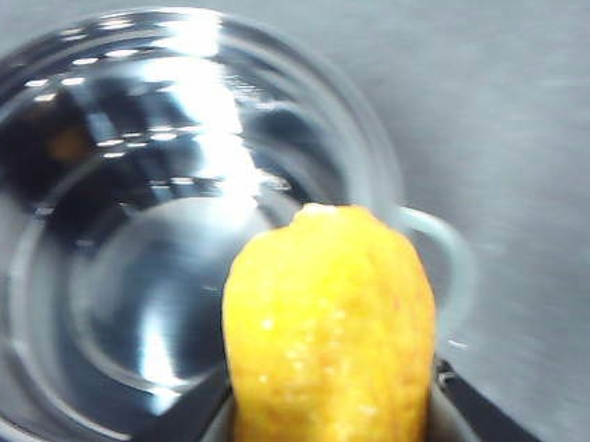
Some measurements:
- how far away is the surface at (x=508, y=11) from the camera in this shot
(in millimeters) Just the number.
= 491
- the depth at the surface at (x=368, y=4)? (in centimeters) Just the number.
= 50.1
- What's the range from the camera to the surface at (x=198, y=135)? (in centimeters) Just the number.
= 36.9
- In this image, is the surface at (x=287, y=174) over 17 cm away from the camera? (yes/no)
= Yes
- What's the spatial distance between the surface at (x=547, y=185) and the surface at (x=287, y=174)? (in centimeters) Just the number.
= 19.1
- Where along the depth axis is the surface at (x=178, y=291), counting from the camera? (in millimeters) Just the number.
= 391
